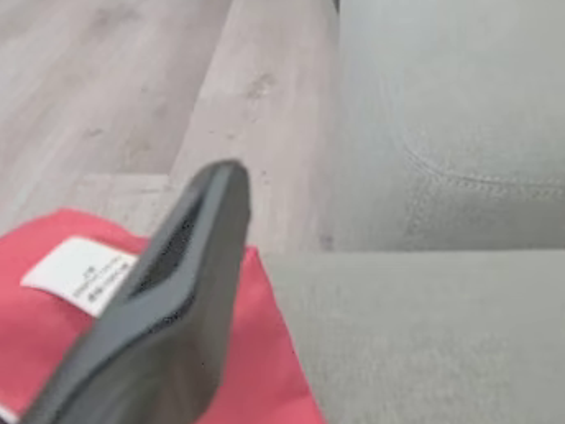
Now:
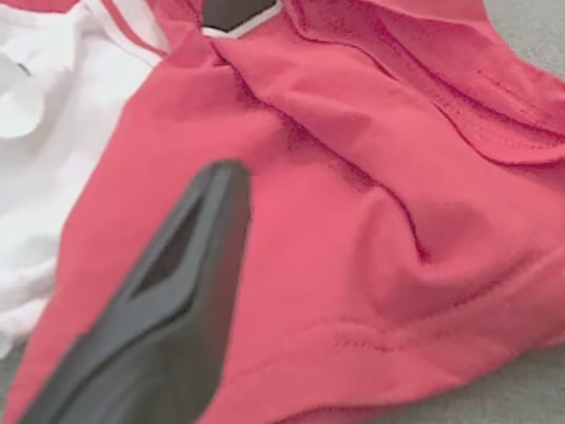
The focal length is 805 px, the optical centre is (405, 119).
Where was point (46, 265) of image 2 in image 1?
out of view
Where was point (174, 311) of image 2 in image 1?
on the gripper
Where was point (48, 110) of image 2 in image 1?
out of view
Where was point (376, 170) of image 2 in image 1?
out of view
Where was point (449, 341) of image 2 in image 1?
out of view
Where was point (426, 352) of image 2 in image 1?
out of view
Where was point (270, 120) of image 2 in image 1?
out of view
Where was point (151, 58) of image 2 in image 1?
out of view
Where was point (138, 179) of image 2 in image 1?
out of view
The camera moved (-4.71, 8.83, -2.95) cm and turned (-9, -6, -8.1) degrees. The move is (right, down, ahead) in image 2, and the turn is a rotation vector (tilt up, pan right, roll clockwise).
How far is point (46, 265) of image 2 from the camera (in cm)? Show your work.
Match in image 1: out of view, so can't triangulate
Depth by eye ~ 18.4 cm
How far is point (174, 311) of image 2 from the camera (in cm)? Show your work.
Match in image 1: it moves with the camera, so can't triangulate
Depth by eye ~ 7.8 cm
